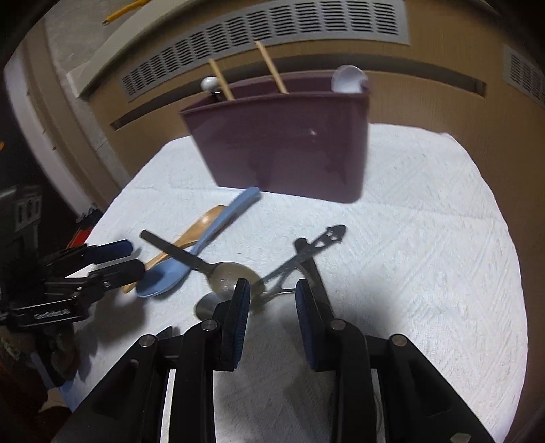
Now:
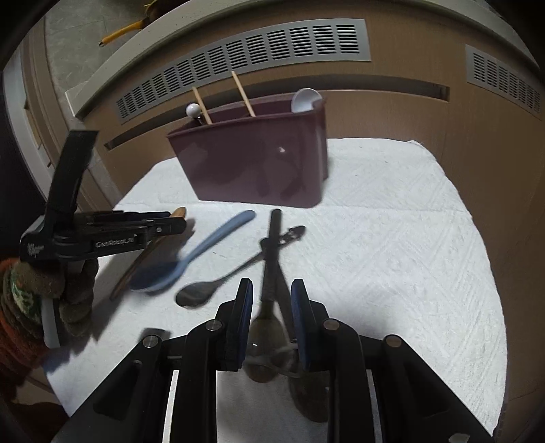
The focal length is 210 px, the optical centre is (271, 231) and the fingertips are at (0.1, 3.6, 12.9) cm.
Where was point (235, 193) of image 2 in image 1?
[260, 180]
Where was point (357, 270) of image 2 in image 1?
[404, 284]
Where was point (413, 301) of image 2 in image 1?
[456, 321]
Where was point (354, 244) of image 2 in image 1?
[400, 252]
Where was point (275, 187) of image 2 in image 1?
[310, 177]
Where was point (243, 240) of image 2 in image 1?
[274, 239]
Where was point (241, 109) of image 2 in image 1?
[269, 84]
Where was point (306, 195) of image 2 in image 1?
[345, 188]
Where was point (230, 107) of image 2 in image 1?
[255, 81]
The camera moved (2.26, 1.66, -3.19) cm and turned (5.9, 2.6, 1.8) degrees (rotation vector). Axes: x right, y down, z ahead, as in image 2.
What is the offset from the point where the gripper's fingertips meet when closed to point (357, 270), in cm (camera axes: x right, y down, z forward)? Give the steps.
Same point in image 1: (404, 284)
Lens distortion: too large to triangulate
Depth ≈ 15.9 cm
Right of the camera ≈ 7.0 cm
Down from the camera ≈ 3.2 cm
From the fingertips = (right, down, depth) - fingertips = (7.0, 3.2, 15.9) - (0.1, 3.6, 12.9) = (6.9, -0.4, 3.0) cm
Is that point where the fingertips would close? no
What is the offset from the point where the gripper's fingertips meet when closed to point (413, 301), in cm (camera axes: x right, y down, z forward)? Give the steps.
Same point in image 1: (456, 321)
Lens distortion: too large to triangulate
Depth ≈ 12.6 cm
Right of the camera ≈ 10.7 cm
Down from the camera ≈ 5.3 cm
From the fingertips = (right, down, depth) - fingertips = (10.7, 5.3, 12.6) - (0.1, 3.6, 12.9) = (10.6, 1.7, -0.3) cm
Is that point where the fingertips would close? no
